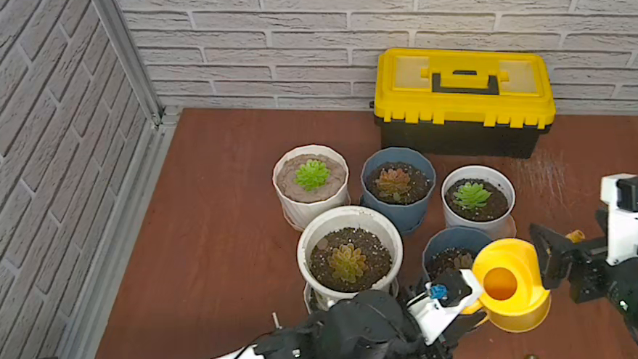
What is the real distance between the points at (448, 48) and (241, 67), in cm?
46.1
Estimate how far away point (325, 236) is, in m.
0.91
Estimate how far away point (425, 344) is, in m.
0.59
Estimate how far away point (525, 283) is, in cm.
62.7
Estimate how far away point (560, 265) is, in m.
0.57
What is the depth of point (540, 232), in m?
0.60
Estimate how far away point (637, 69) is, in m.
1.17
